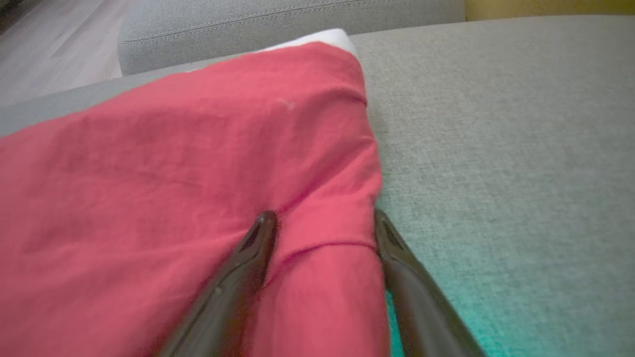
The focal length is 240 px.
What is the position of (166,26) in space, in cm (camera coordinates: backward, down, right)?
(-34.3, -25.0, -21.9)

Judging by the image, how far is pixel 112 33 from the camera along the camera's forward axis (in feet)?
3.795

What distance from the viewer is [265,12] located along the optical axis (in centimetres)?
32.9

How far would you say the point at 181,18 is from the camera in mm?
339

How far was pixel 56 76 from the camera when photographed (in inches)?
40.85

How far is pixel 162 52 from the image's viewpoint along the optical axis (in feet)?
1.180

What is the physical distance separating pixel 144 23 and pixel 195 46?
0.285 feet

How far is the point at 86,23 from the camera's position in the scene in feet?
4.293

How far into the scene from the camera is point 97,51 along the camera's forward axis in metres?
1.092

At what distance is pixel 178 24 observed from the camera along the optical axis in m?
0.341

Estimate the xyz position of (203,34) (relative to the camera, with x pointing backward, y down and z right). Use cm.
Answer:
(-34.4, -23.6, -16.5)

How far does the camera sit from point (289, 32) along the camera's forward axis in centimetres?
34.2

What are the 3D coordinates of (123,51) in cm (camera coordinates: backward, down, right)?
(-36.3, -22.7, -30.0)
